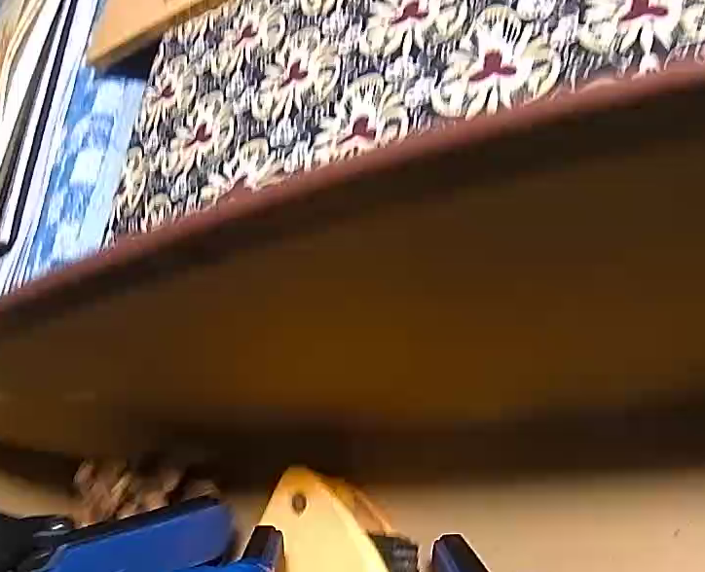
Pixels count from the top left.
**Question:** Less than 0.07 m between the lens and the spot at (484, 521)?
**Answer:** no

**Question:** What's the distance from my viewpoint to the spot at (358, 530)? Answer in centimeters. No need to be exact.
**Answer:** 16 cm

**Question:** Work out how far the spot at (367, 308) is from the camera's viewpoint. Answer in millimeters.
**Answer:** 106 mm

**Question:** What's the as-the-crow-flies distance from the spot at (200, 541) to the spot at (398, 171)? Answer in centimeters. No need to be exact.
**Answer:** 13 cm

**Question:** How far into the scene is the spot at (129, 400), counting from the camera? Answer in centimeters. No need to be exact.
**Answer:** 16 cm

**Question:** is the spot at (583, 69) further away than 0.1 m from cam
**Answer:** yes

